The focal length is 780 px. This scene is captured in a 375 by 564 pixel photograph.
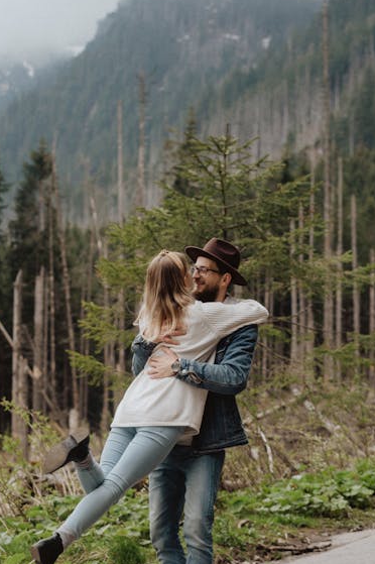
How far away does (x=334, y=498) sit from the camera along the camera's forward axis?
841 cm

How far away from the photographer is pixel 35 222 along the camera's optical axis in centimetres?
4578

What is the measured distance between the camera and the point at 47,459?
12.4 ft

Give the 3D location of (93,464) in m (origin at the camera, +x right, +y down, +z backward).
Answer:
(-0.47, 0.90, -3.85)

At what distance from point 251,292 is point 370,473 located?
4.05 meters

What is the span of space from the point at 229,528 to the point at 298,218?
498 cm

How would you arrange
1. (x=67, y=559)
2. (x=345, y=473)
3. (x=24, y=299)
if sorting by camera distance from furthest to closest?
(x=24, y=299) > (x=345, y=473) > (x=67, y=559)

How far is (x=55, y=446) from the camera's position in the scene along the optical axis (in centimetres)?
382

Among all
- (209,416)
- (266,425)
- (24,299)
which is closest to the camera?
(209,416)

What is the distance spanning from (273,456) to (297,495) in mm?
2360

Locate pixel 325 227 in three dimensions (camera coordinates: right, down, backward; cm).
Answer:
(203, -80, -1158)

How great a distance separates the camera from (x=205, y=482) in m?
4.15

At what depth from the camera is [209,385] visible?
4.09 meters

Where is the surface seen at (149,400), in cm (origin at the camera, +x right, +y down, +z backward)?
(-20, 62, -408)

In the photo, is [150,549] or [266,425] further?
[266,425]

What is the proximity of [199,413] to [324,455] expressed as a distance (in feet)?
23.4

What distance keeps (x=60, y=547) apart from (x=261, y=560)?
3.39m

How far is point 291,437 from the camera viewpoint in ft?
39.8

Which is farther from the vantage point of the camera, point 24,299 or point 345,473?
point 24,299

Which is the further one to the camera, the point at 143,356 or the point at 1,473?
the point at 1,473

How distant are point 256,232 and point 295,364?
189 cm

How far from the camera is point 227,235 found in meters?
10.6

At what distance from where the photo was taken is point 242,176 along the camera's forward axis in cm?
1035
